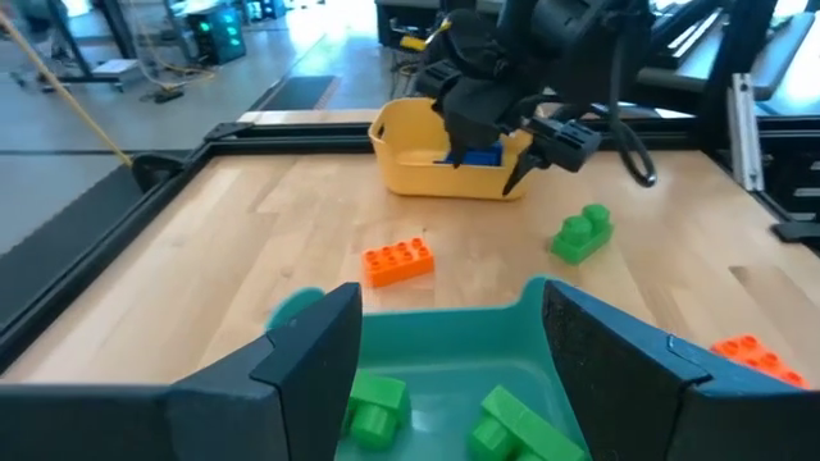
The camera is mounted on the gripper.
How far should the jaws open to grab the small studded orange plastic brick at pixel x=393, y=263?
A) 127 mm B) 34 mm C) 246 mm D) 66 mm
B

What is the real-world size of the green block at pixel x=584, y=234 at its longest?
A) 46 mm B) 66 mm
B

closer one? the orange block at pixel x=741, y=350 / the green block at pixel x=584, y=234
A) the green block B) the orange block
B

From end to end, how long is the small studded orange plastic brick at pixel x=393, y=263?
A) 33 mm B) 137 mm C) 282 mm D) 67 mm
D

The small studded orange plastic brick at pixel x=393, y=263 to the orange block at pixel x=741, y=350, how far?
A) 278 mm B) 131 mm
A

